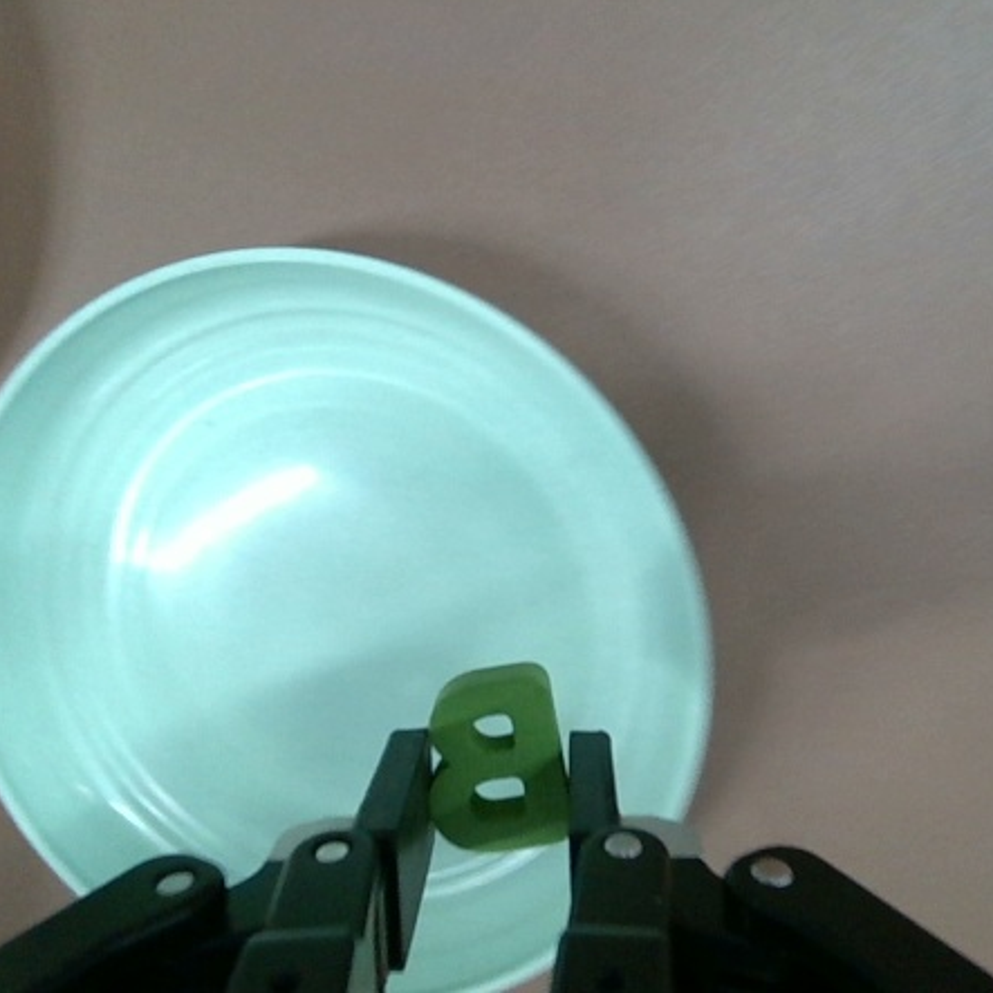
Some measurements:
**In image coordinates, is the mint green plate at (285, 489) located right or left of the green p-shaped letter?**
left

**Against the green p-shaped letter as a reference, what is the depth of the mint green plate at (285, 489) relative to the camera? Answer farther or closer.**
farther

**With the gripper camera view in mind, would the green p-shaped letter be narrower than 4.7 centimeters? Write 1 for yes and 0 for no.**
1

**With respect to the picture, does the green p-shaped letter head down or up to reach the mint green plate at (285, 489)?**
up

